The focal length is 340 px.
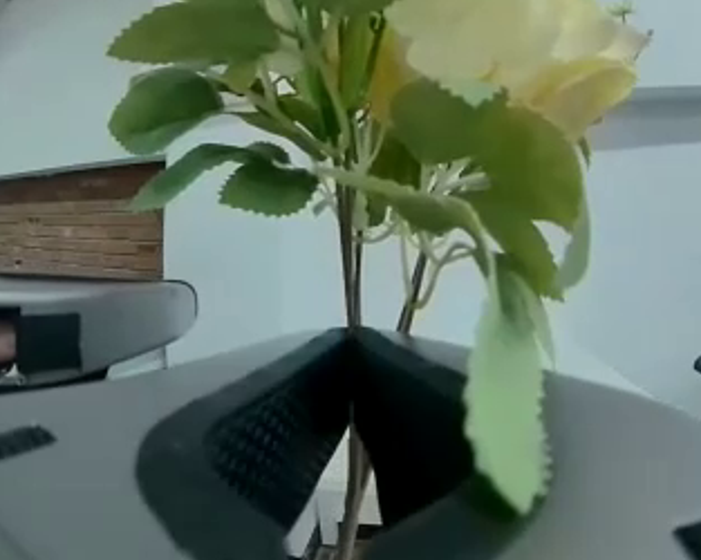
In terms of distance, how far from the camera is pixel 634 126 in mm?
410

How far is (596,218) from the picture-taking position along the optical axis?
474 millimetres

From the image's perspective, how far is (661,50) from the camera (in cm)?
34.7

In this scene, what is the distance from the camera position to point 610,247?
47.5 centimetres

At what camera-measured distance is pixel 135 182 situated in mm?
1155

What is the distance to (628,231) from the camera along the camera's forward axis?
1.494ft

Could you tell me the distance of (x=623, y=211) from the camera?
0.452 meters

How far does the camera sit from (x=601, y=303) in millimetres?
499

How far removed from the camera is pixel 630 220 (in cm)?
45.0
